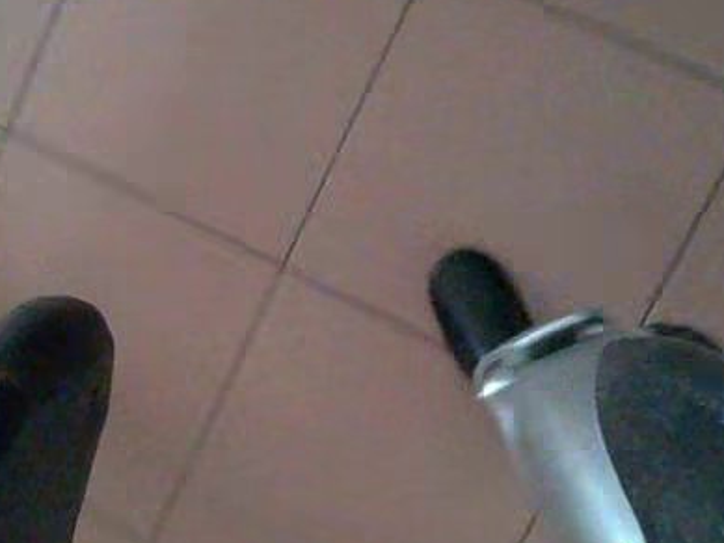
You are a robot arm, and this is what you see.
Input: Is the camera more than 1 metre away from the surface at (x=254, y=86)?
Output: nope
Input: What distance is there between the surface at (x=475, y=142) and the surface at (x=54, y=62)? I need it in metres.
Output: 0.394
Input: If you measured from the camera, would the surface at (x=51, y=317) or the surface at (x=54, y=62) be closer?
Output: surface at (x=51, y=317)
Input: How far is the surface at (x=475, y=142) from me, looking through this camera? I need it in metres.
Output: 0.642
